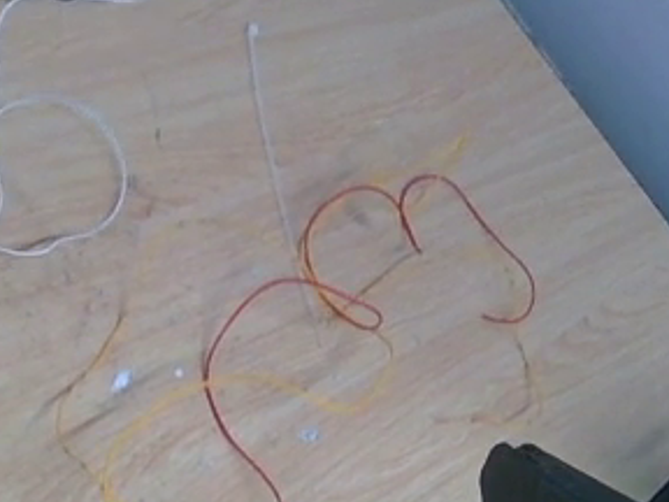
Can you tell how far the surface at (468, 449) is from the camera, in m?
0.584
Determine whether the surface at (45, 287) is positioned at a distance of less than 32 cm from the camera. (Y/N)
N
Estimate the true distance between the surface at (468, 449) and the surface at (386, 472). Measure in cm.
6.9
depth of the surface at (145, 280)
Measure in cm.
51.7
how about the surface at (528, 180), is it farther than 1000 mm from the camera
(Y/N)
N
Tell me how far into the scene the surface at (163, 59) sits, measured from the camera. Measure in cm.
61.1
